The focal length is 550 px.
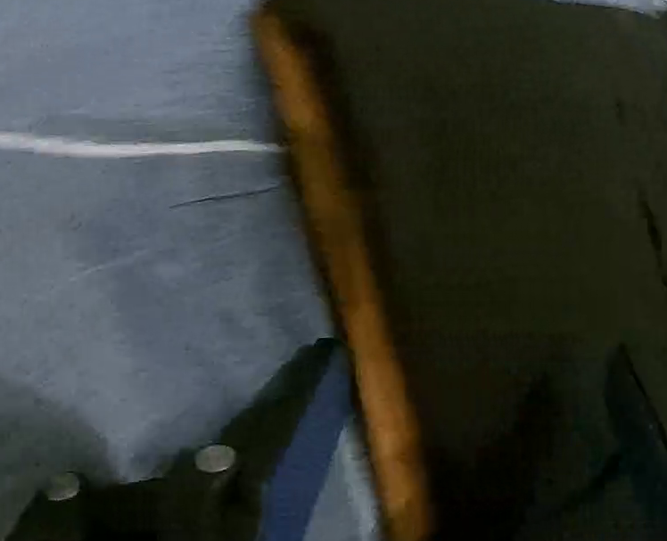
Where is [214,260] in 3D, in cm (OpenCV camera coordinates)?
(-2.7, -0.2, 12.1)

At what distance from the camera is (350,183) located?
0.128 metres

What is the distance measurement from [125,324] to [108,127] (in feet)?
0.142

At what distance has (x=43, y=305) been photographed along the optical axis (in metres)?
0.102

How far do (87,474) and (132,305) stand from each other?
3.7cm

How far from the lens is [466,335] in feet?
0.415

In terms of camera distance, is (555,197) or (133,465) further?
(555,197)

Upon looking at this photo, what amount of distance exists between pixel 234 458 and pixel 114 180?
0.216 feet

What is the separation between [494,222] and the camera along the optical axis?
0.437 feet

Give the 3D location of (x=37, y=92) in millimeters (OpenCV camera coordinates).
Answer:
(-70, -37, 108)

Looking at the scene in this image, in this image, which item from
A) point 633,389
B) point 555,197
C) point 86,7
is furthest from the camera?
point 555,197

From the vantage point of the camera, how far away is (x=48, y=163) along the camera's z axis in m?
0.107

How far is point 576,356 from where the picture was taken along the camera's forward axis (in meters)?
0.134

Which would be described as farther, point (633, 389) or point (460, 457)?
point (460, 457)

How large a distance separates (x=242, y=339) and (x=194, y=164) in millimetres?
41

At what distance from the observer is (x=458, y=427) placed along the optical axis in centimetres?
12.5

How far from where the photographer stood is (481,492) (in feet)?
0.409

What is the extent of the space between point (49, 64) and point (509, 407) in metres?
0.137

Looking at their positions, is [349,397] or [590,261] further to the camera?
[590,261]

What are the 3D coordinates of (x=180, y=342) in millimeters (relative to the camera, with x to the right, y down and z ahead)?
(-33, 16, 114)

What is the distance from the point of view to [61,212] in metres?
0.107

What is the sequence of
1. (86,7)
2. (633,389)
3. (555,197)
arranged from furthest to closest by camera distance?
(555,197) > (86,7) > (633,389)

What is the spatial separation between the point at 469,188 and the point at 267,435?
0.079 metres
